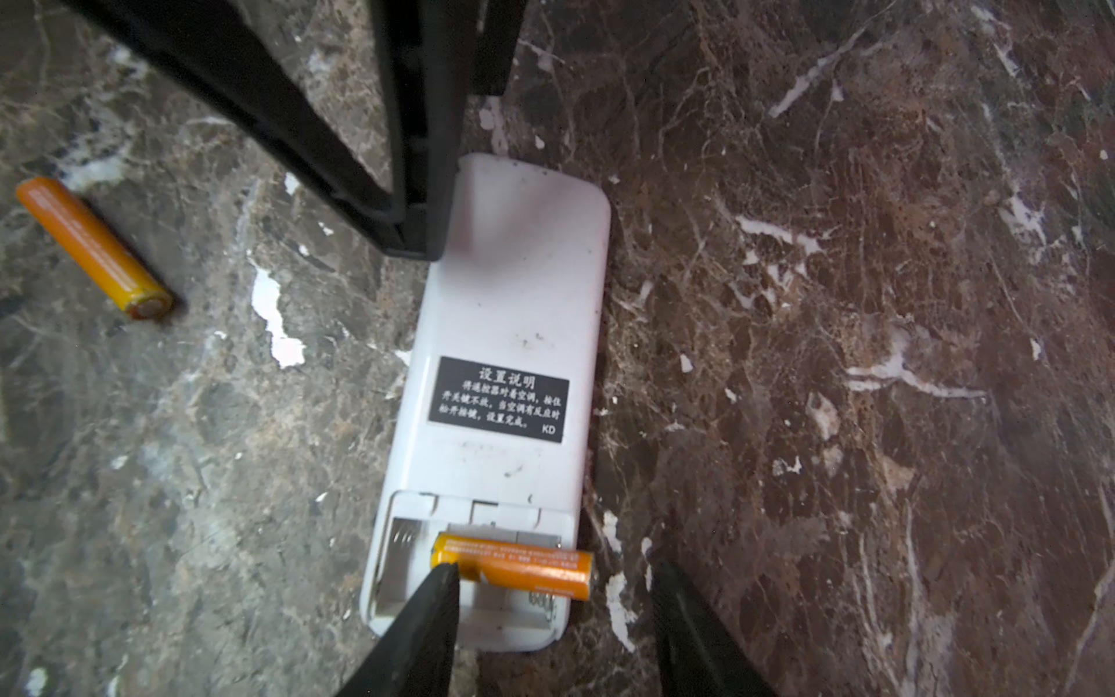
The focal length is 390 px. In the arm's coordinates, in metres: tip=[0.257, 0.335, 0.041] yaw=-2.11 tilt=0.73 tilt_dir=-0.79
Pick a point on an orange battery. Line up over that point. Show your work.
Orange battery: pixel (524, 567)
Where the gripper would land: (546, 581)
Error right in the picture ≈ -0.004 m
Error up in the picture ≈ 0.003 m
Picture right, in the arm's axes = (cos(yaw), sin(yaw)) = (cos(-2.11), sin(-2.11)) = (-0.513, -0.858)
Picture up, in the arm's axes = (-sin(yaw), cos(yaw)) = (0.858, -0.513)
Move = error right * picture right + error up * picture up = -0.004 * (-0.513, -0.858) + 0.003 * (0.858, -0.513) = (0.005, 0.002) m
Target = tip + move = (0.257, 0.335) + (0.005, 0.002) = (0.262, 0.337) m
Length of the move = sqrt(0.005^2 + 0.002^2) = 0.005 m
Lined up before the move (within 0.02 m)? 0.005 < 0.02, so yes
